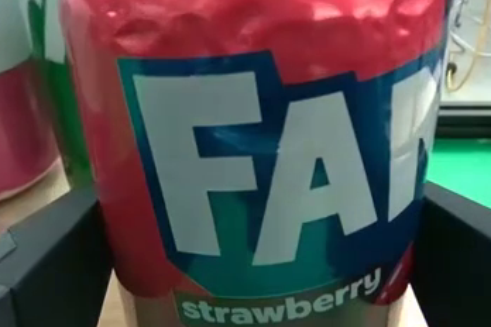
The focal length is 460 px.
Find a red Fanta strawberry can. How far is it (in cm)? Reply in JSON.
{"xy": [258, 150], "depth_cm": 6.3}
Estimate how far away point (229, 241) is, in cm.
6.9
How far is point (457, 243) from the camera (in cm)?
8.0
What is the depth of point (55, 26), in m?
0.12
